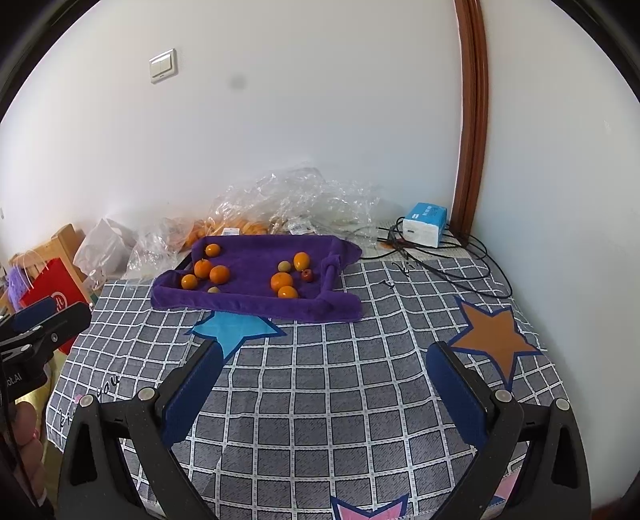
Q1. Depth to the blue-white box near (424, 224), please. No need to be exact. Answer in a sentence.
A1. Judging by eye, the blue-white box near (424, 224) is 20 inches from the camera.

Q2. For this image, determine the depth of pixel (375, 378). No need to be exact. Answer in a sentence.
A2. Pixel (375, 378) is at a depth of 11 inches.

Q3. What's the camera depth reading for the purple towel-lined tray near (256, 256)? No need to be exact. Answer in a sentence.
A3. The purple towel-lined tray near (256, 256) appears at a camera distance of 21 inches.

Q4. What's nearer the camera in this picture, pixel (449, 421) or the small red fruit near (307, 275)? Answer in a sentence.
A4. Comparing pixel (449, 421) and the small red fruit near (307, 275), the smaller distance from the camera belongs to pixel (449, 421).

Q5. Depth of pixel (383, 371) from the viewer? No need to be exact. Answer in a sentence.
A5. In camera coordinates, pixel (383, 371) has a depth of 12 inches.

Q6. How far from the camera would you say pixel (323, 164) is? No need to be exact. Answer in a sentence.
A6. In camera coordinates, pixel (323, 164) has a depth of 23 inches.

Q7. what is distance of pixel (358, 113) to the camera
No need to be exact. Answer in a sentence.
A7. From the viewpoint of this photo, pixel (358, 113) is 20 inches away.

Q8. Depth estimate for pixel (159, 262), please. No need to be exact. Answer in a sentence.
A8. In camera coordinates, pixel (159, 262) has a depth of 20 inches.

